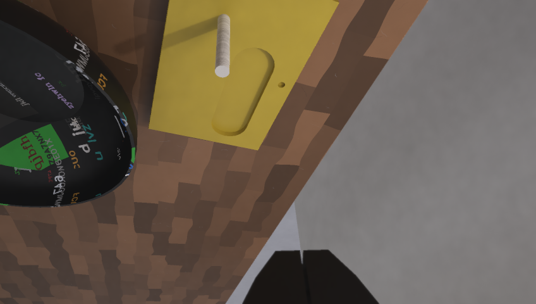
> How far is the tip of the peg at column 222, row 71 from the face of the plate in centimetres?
6.9
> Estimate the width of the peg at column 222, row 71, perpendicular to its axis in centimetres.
1.0
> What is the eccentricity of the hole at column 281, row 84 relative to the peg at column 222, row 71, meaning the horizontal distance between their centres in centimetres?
8.6
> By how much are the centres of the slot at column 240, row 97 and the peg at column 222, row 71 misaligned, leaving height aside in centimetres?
8.5
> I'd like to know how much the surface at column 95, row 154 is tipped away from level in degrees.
44
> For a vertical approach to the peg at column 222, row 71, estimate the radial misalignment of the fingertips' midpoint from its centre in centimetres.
5.1
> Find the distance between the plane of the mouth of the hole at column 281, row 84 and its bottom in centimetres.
0.4
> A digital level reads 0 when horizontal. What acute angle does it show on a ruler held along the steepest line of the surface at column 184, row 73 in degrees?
0
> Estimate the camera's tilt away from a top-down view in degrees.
50
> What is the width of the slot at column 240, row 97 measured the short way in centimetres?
4.0
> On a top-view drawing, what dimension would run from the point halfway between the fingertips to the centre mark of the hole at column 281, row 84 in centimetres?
11.1
